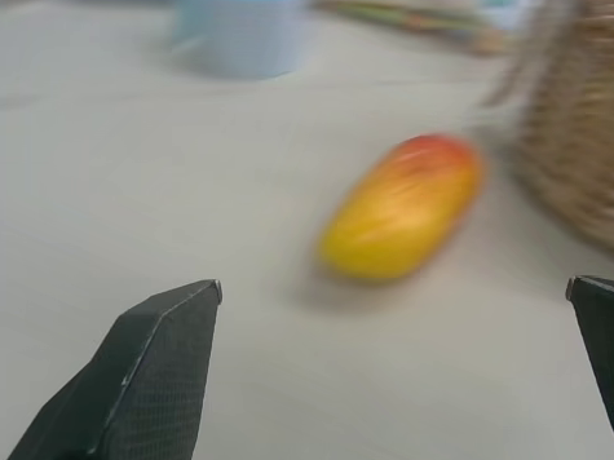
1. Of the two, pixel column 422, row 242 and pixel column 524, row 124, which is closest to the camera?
pixel column 422, row 242
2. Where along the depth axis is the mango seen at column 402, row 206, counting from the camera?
23.8 cm
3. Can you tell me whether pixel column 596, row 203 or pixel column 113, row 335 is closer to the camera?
pixel column 113, row 335
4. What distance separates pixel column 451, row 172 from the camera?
26.5 cm
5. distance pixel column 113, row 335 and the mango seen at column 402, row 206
18.3 cm
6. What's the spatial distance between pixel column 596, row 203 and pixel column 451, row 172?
8.0 cm
